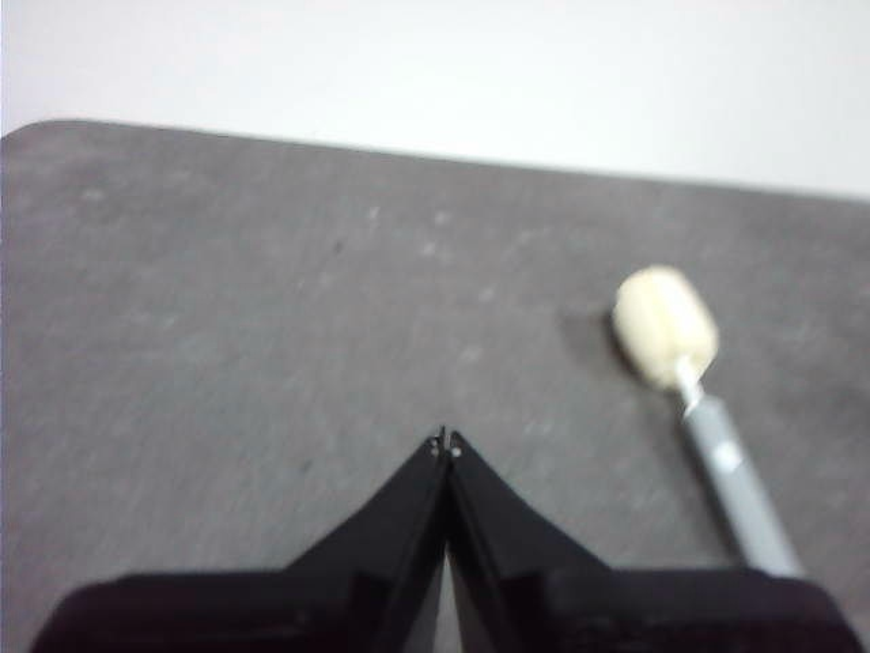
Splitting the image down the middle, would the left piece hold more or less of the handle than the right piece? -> less
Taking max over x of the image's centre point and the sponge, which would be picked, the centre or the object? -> the object
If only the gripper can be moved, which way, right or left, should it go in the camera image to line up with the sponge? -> right
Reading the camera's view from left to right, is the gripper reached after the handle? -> no
